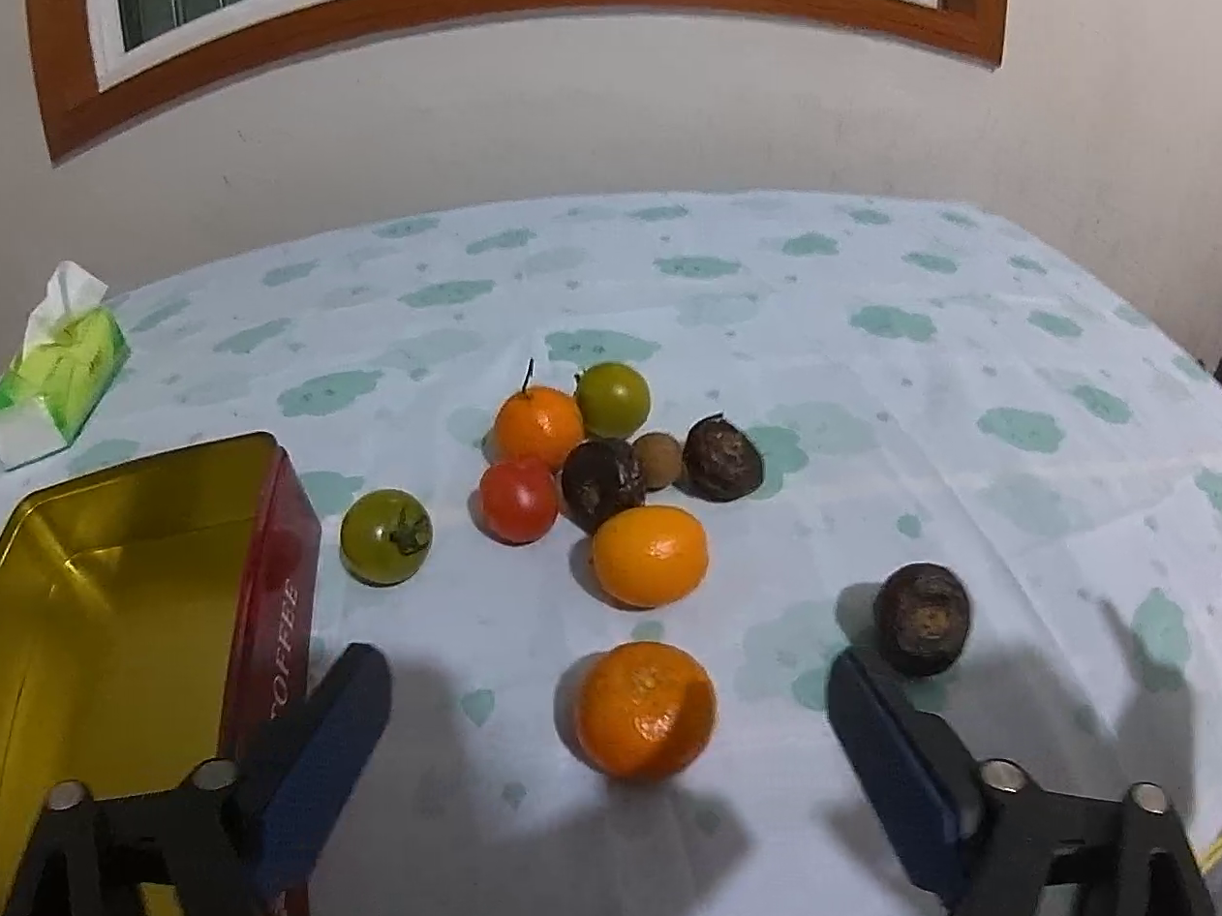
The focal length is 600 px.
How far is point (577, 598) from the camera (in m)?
0.218
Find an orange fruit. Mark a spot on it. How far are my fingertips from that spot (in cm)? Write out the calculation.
Where the fingertips would meet: pixel (607, 640), depth ≈ 13.1 cm
Orange fruit: pixel (645, 714), depth ≈ 15.4 cm
Forward = object depth - fingertip depth = 15.4 - 13.1 = 2.3 cm
Right of the fingertips ≈ 1.0 cm
Down from the fingertips ≈ 2.8 cm
Distance = √(forward² + right² + down²) = √(2.3² + 1.0² + 2.8²) = 3.8 cm
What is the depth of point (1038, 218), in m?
0.823
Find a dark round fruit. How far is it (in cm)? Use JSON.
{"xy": [925, 604], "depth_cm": 18.1}
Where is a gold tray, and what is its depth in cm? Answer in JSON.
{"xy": [134, 625], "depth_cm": 20.0}
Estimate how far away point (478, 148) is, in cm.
69.5
